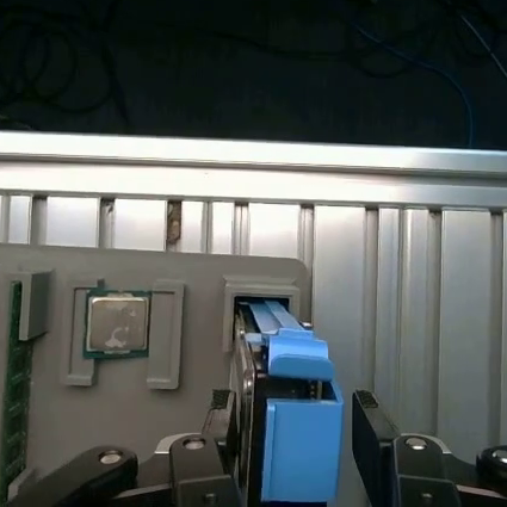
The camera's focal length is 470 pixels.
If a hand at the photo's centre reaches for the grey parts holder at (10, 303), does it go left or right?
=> left
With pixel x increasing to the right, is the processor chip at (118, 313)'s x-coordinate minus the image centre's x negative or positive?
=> negative
